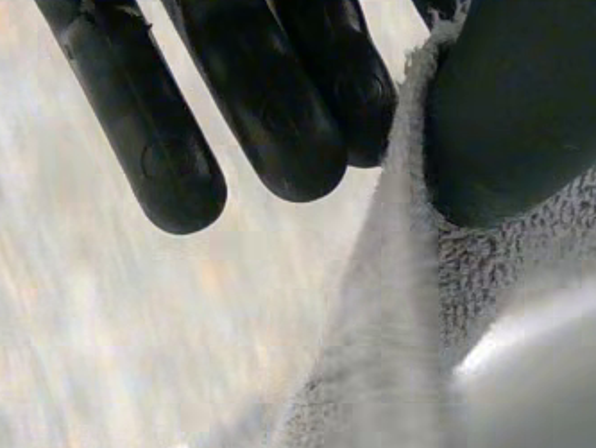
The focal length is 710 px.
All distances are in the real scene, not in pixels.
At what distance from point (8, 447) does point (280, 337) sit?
250mm

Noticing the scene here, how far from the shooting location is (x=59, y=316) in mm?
633

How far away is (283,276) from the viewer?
64.0 centimetres

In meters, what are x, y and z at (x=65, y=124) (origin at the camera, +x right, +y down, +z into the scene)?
(-0.193, -0.084, 0.615)

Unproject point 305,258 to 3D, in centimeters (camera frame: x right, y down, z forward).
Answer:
(0.8, 3.1, 63.9)

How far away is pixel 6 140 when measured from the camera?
614mm

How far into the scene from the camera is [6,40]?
23.80 inches

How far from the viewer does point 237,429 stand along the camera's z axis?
0.653 meters

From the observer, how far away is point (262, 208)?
2.073 ft

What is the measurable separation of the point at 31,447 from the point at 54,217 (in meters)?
0.202

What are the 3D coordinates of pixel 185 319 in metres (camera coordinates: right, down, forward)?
(-0.098, 0.084, 0.639)

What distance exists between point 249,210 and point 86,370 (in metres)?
0.198

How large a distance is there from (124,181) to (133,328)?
12.9 centimetres

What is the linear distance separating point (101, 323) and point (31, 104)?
194 millimetres

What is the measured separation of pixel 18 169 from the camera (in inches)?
24.29

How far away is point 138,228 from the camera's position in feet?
2.060

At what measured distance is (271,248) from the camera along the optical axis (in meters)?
0.636
